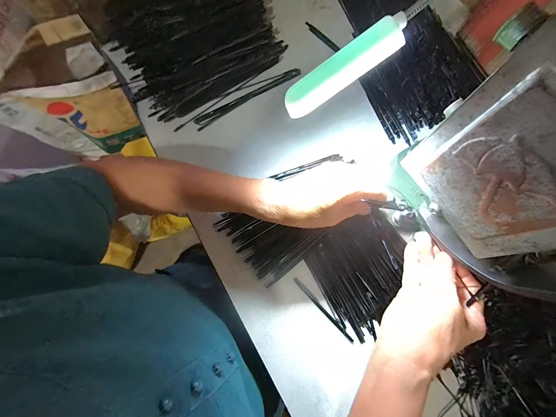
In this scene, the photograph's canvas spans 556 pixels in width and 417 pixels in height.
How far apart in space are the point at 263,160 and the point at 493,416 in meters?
0.408

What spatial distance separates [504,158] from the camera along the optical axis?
0.407ft

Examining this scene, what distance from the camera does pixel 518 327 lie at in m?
0.291

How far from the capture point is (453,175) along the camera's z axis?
0.158 meters

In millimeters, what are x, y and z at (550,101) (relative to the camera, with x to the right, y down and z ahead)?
(108, -43, 99)

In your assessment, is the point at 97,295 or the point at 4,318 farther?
the point at 97,295

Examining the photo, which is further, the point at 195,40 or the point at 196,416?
the point at 195,40

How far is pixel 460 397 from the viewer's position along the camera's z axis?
27.9 centimetres

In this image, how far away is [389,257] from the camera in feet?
1.005

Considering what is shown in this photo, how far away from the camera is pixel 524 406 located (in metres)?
0.262

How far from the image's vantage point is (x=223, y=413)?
21.5 cm

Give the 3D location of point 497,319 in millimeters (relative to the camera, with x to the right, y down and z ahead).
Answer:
(261, 132, 297)

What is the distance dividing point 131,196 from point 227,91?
23.1 cm

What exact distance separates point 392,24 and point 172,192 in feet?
0.764

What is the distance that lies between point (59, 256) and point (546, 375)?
1.625ft

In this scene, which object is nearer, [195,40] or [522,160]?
[522,160]

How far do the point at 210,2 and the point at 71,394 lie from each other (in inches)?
19.17

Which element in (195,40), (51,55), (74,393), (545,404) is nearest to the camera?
(74,393)

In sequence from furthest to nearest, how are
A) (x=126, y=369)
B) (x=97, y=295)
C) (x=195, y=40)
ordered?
(x=195, y=40) > (x=97, y=295) > (x=126, y=369)

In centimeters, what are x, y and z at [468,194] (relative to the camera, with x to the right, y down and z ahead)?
(11.8, -0.8, 15.5)

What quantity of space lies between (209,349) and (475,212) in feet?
0.824

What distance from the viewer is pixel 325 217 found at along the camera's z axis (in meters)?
0.244

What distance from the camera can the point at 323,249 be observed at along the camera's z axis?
322 mm
